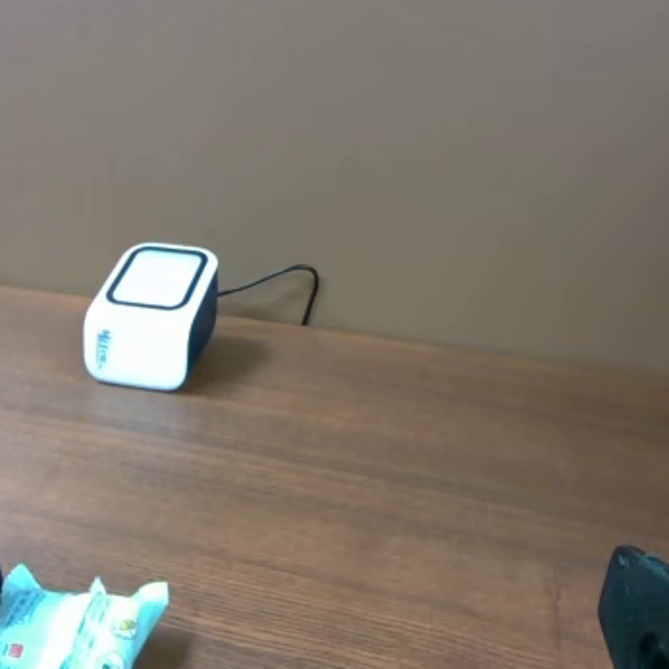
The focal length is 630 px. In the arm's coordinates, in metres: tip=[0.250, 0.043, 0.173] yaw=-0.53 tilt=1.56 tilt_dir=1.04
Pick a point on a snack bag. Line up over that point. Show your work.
Snack bag: pixel (68, 637)
Going straight down, the gripper lands: below the image
Offset right in the image ≈ -0.089 m
Offset up in the image ≈ 0.111 m
Image right, in the arm's axes = (cos(yaw), sin(yaw)) = (cos(-0.53), sin(-0.53)) = (0.863, -0.506)
Image up, in the arm's axes = (-sin(yaw), cos(yaw)) = (0.506, 0.863)
Move = offset right · image right + offset up · image up = -0.089 · (0.863, -0.506) + 0.111 · (0.506, 0.863) = (-0.021, 0.141) m
Target = tip + move = (0.250, 0.043) + (-0.021, 0.141) = (0.229, 0.184) m
Length of the move = √((-0.021)² + 0.141²) = 0.143 m
Lined up before the move (within 0.02 m)? 0.143 ≥ 0.02, so no
